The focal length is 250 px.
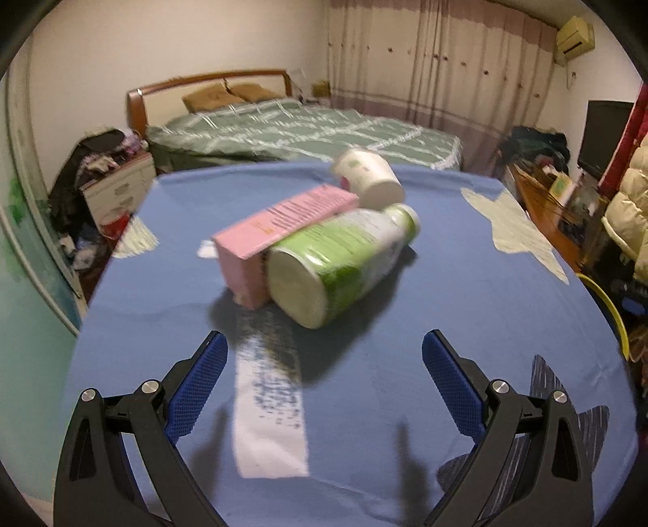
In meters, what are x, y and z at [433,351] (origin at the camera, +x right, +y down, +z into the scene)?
(0.049, 0.036, 0.096)

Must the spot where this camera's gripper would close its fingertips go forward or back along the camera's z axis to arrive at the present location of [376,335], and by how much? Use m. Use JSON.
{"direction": "forward", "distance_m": 0.037}

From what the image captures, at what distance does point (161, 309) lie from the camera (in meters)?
0.169

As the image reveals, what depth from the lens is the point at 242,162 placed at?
40.11 inches

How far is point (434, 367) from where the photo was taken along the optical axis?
0.310ft

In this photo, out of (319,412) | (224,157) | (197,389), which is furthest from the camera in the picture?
(224,157)

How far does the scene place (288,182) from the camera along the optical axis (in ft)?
1.042

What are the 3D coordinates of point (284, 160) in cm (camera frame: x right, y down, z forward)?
(-14.6, -42.1, 91.3)

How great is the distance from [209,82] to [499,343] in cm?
262.8

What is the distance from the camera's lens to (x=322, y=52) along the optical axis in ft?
8.210

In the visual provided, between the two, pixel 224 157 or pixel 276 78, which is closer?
pixel 224 157

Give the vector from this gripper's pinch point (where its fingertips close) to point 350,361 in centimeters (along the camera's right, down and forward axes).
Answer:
(1.9, 2.6, 2.2)

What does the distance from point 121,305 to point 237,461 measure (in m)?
0.163

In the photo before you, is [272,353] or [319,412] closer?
[319,412]

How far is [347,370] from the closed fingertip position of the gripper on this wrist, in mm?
38

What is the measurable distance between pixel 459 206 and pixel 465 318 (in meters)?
0.214

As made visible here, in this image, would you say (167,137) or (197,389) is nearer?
(197,389)

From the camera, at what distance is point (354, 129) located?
4.777ft

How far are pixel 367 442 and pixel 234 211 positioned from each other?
25.8 centimetres

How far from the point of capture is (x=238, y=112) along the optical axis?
5.379ft

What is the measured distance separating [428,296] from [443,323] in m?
0.029

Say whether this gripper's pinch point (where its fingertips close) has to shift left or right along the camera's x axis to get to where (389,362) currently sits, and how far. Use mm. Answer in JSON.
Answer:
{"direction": "right", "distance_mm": 45}

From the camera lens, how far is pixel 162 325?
158mm

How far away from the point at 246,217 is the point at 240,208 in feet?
0.067

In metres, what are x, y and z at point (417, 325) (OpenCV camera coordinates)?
(0.073, 0.044, 0.175)

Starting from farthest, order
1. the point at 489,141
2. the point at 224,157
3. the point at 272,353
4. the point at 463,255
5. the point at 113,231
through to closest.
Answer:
the point at 489,141
the point at 113,231
the point at 224,157
the point at 463,255
the point at 272,353

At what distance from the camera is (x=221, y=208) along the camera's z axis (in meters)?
0.273
